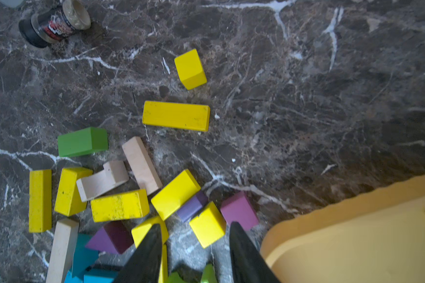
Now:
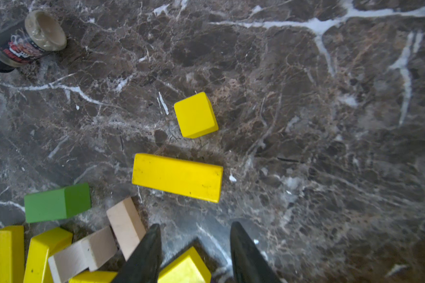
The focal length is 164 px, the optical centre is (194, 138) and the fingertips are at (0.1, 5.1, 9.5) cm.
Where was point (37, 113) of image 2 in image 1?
[65, 80]
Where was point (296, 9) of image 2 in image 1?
out of view
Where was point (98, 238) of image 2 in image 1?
[115, 164]
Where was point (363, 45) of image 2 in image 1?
[306, 17]
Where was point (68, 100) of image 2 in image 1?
[91, 68]
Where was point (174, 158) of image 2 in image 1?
[174, 102]
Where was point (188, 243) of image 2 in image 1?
[184, 167]
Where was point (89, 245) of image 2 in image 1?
[109, 166]
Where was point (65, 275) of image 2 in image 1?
[90, 194]
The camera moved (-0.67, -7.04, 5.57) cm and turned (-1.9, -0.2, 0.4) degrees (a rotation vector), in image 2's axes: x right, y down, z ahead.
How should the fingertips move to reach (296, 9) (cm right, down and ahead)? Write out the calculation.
Same point in image 1: out of view, so can't triangulate
Estimated depth ≈ 15.1 cm
Right of the camera ≈ 9.4 cm
Down from the camera ≈ -11.1 cm
From the fingertips = (right, down, depth) − fingertips = (9.4, -11.1, 15.1) − (0.1, 5.1, 9.5) = (9.3, -16.2, 5.6) cm
Would the fingertips close on that exact spot? no
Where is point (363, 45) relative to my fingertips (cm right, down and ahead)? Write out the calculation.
Same point in image 1: (306, 17)
Lens distortion: small
Corrected for the turn = (306, 17) rotated by (1.9, 0.2, -0.4) degrees = (309, 7)
Shift in x = 309 − 363 = -54 px
Pixels from centre = 309 − 194 = 115 px
Depth = (focal length × move right − pixels from centre × move ahead) / shift = (164 × (-0.67) − 115 × 5.57) / (-54) = (-109.88 − 640.55) / (-54) = -750.43 / (-54) = 13.9 cm
Right of the camera ≈ 14.3 cm
Down from the camera ≈ -7.4 cm
From the fingertips = (right, down, depth) − fingertips = (14.3, -7.4, 13.9) − (0.1, 5.1, 9.5) = (14.2, -12.5, 4.4) cm
Would the fingertips close on that exact spot? no
